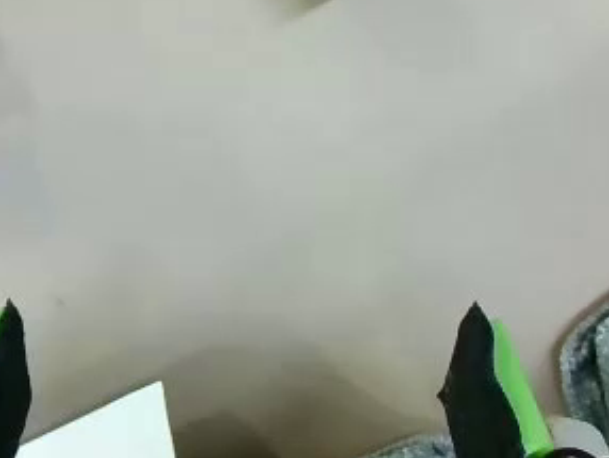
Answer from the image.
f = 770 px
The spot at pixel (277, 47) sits 25.9 centimeters from the camera.
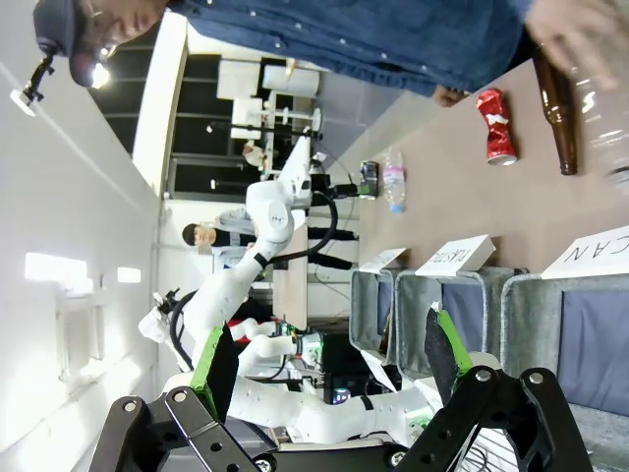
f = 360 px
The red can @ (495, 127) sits 52.4 centimeters from the camera.
